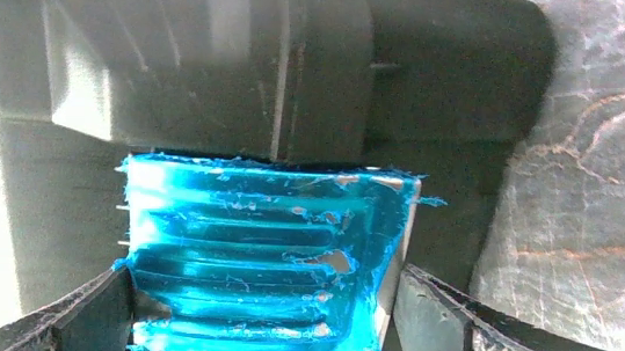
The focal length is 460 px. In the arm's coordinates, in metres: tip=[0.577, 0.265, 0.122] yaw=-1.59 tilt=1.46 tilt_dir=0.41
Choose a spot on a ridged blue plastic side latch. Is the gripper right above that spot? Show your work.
Ridged blue plastic side latch: pixel (266, 258)
Going straight down, the gripper lands at: (523, 279)
Error right in the image ≈ 0.018 m, after correcting for the viewing angle (in raw pixels, the point is left of the landing spot)
Error up in the image ≈ 0.002 m
Image right, in the arm's axes = (cos(yaw), sin(yaw)) = (cos(-1.59), sin(-1.59)) = (-0.019, -1.000)
Image up, in the arm's axes = (-sin(yaw), cos(yaw)) = (1.000, -0.019)
Move = error right × image right + error up × image up = 0.018 × (-0.019, -1.000) + 0.002 × (1.000, -0.019) = (0.002, -0.018) m
New position = tip + move = (0.577, 0.265) + (0.002, -0.018) = (0.579, 0.247) m
Length of the move = √(0.002² + (-0.018)²) = 0.018 m
Lined up (within 0.02 m)? 0.018 < 0.02, so yes
